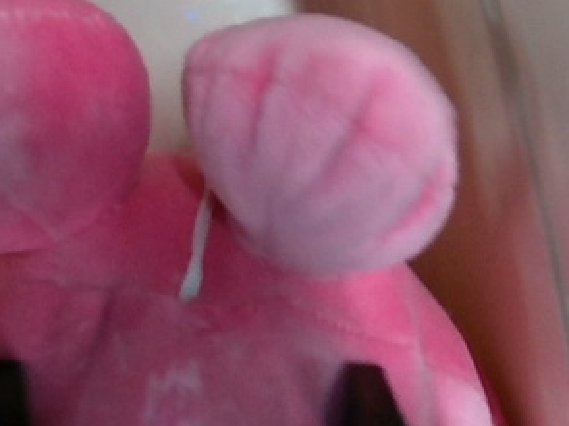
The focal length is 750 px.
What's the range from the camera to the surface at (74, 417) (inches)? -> 6
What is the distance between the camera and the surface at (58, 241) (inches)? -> 6
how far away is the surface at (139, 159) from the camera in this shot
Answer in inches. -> 6
